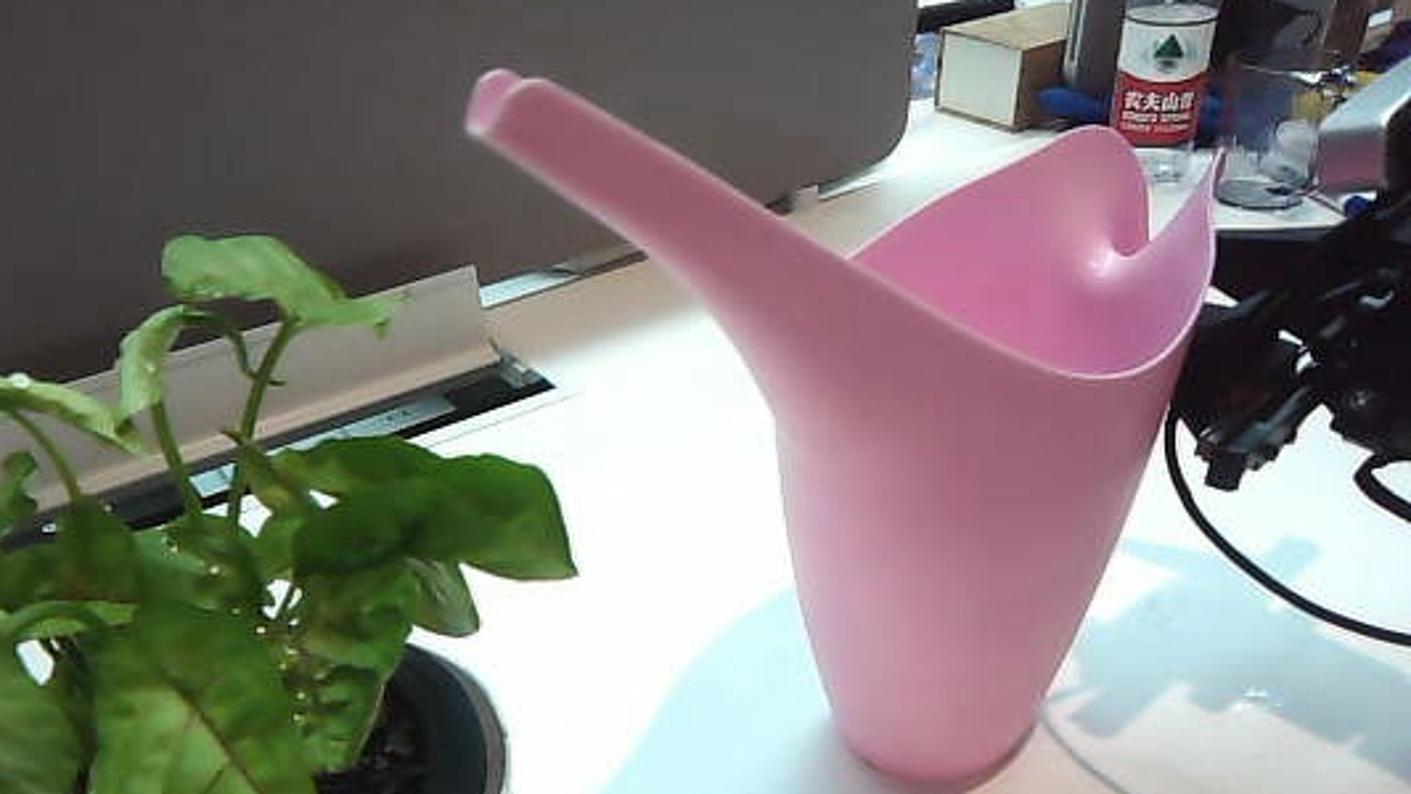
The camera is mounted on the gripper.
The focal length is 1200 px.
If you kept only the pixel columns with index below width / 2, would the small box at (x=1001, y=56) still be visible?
No.
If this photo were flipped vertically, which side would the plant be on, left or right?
Left.
